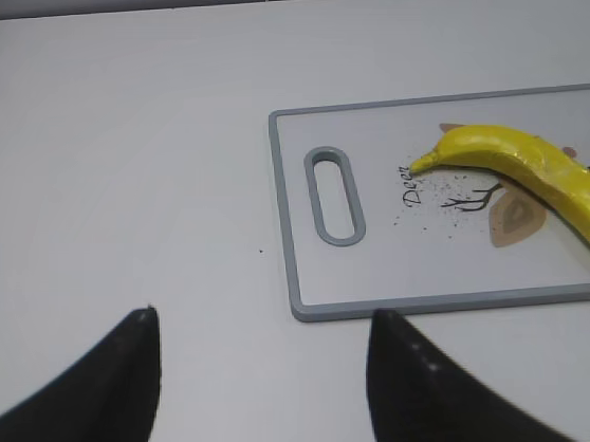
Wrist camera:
required lateral move for the board near x=455, y=239 ... Right
forward gap from fingertips along the tool axis to the board near x=455, y=239 ... 27.0 centimeters
